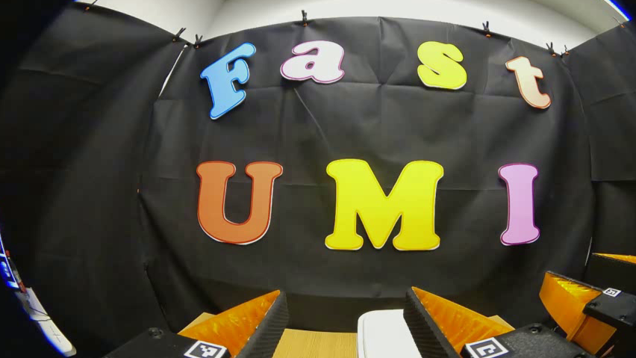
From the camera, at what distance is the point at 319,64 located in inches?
25.43

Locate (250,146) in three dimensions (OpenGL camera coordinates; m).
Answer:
(-0.191, 0.106, -0.649)

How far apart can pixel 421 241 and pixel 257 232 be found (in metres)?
0.439

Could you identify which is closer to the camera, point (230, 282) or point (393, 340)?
point (393, 340)

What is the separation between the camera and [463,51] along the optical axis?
591 mm

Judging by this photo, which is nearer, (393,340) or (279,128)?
(393,340)

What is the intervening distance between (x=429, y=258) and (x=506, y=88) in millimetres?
682

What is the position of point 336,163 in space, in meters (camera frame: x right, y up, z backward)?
(0.046, 0.045, -0.602)

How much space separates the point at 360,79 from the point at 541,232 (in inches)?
30.68

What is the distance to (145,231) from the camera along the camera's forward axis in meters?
0.647

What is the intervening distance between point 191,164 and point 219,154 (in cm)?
10.5

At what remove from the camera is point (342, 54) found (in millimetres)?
642

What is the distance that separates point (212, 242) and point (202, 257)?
0.235ft

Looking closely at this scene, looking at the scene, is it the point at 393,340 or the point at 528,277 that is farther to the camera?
the point at 528,277

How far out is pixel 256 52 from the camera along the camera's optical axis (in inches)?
27.16

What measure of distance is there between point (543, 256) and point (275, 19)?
1.358 metres

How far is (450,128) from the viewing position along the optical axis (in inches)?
22.92

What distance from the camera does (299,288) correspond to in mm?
590

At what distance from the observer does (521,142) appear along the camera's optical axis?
0.530 metres

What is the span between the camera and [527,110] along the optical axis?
0.535 meters

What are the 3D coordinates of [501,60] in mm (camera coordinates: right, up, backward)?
(637, 516, -573)
